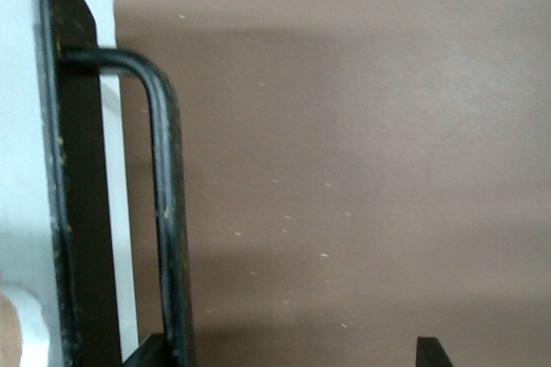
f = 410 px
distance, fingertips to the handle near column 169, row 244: 3 inches.
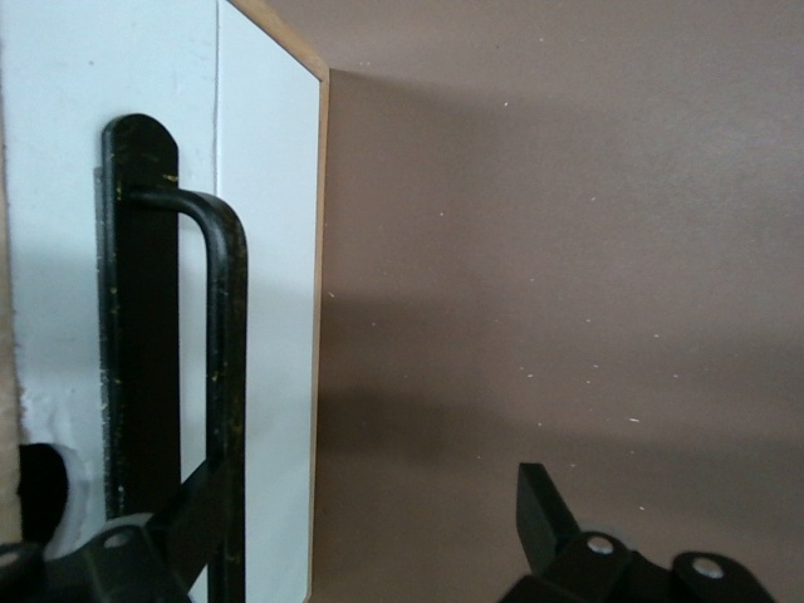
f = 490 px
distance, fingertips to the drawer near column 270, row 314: 4 inches.
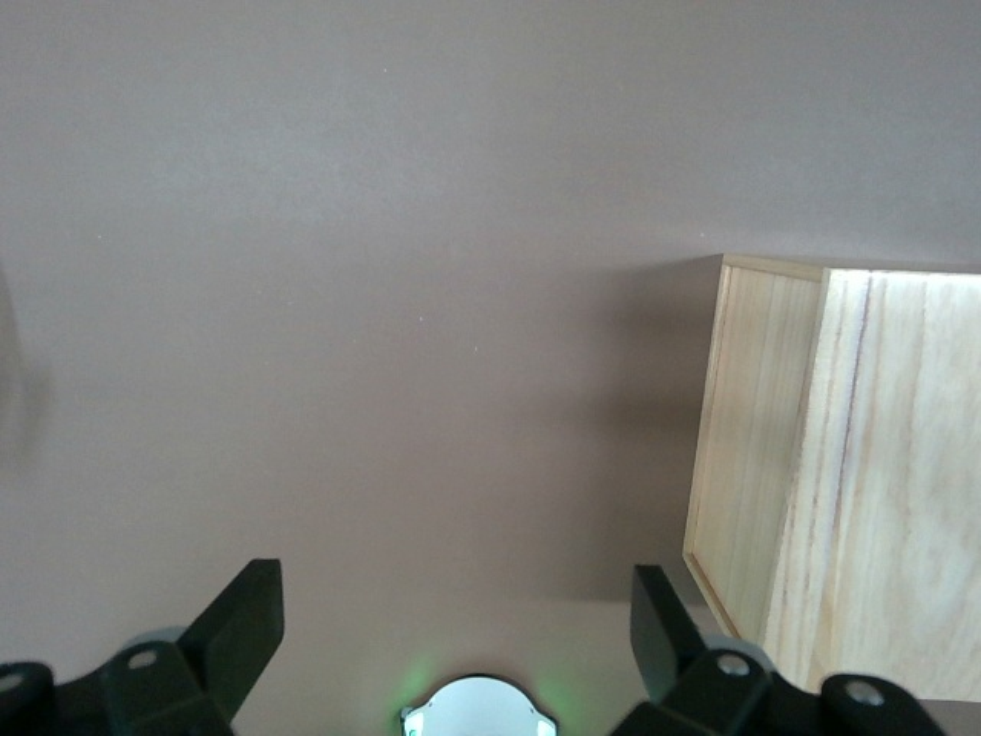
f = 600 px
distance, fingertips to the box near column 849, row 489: 15 inches.
